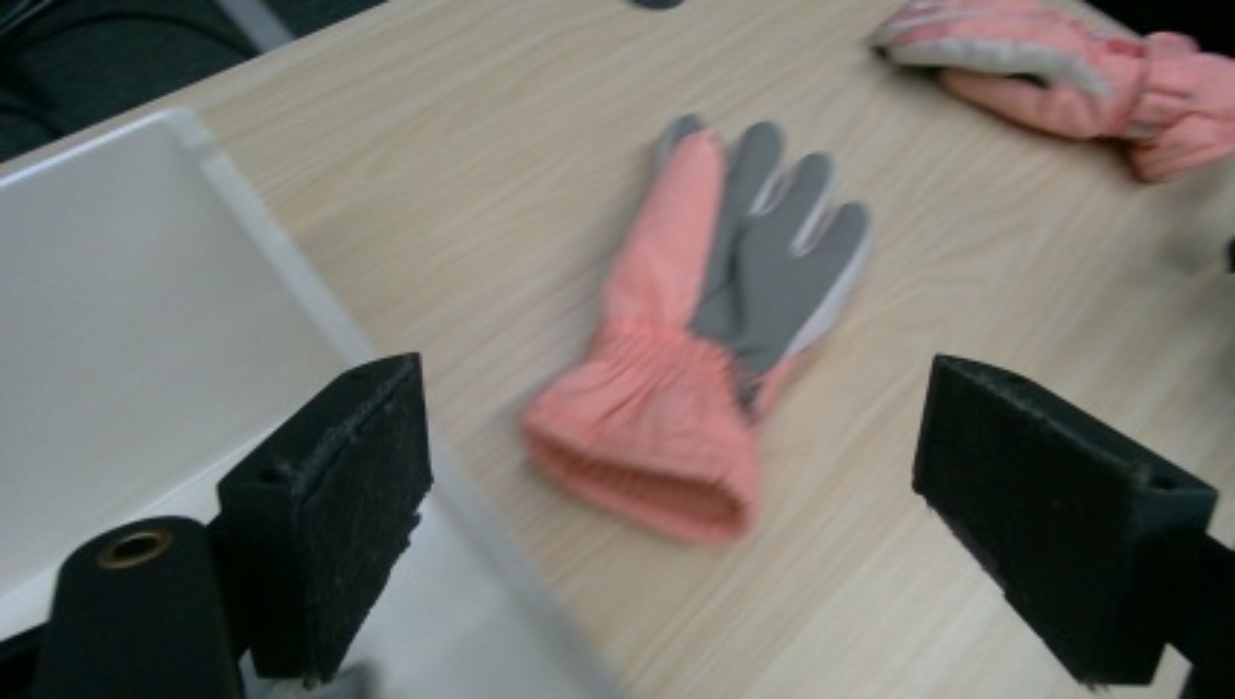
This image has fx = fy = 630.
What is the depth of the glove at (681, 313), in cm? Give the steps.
Physical span ≈ 8.7 cm
Edges: (608, 280), (792, 363)
Span in the image = √((792 - 608)² + (363 - 280)²) = 202 px
Depth = focal length × physical span / span in the image = 630 × 8.7 / 202 = 27.1 cm
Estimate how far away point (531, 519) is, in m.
0.262
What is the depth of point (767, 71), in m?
0.397
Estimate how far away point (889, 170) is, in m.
0.368
